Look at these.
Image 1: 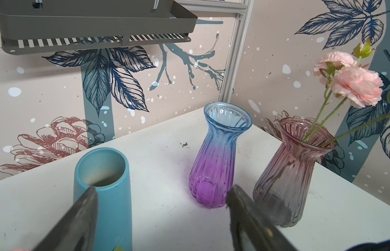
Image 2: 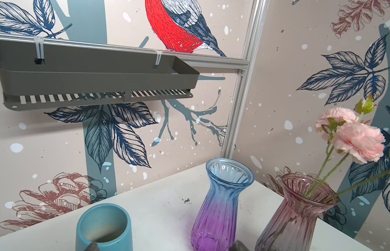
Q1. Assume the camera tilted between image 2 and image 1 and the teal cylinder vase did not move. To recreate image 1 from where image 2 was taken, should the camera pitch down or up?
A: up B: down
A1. B

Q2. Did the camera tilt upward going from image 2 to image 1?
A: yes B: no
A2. B

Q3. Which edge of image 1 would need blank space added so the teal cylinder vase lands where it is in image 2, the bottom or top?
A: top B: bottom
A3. A

